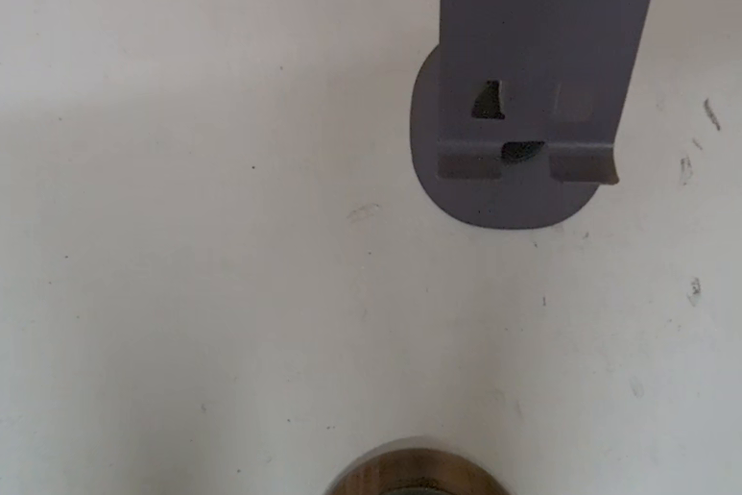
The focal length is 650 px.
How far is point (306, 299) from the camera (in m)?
0.264
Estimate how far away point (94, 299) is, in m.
0.269
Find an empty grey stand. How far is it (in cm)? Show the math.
Position in the image: (542, 41)
Edge pixels: (439, 30), (634, 63)
Size in pixels = sqrt((634 - 439)**2 + (63 - 30)**2) = 198 px
Actual size ~ 5.8 cm
Depth = focal length * actual size / size in pixels = 650 * 5.8 / 198 = 19.0 cm
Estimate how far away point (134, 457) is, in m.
0.262
